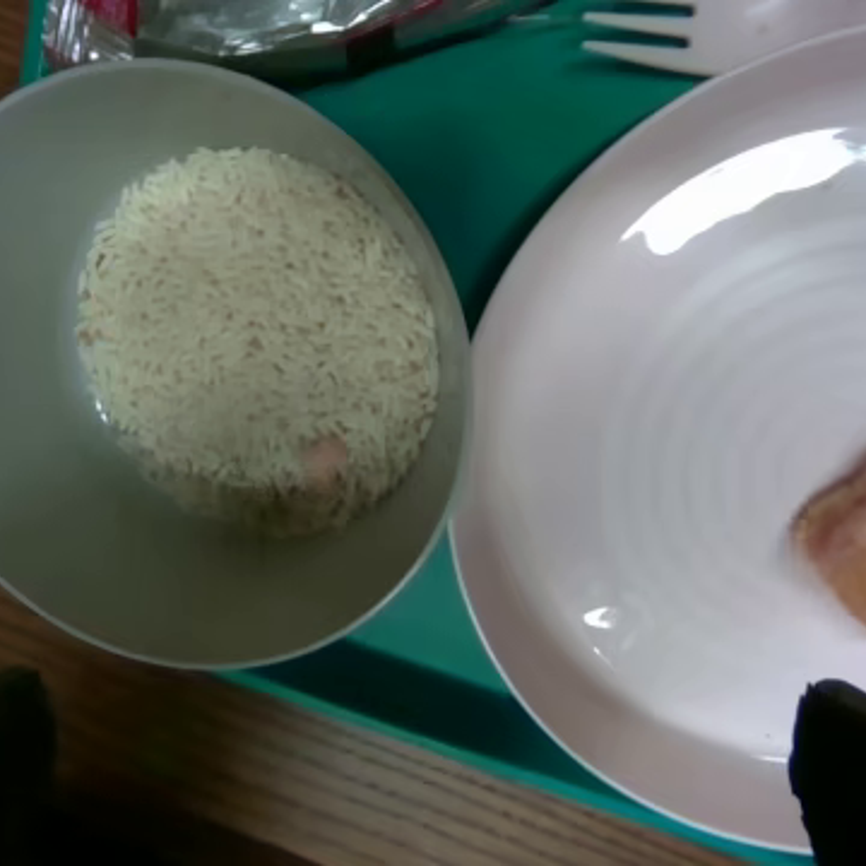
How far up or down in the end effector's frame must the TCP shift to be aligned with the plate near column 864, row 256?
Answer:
Up: 3.3 centimetres.
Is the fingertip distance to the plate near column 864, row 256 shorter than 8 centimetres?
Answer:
No.
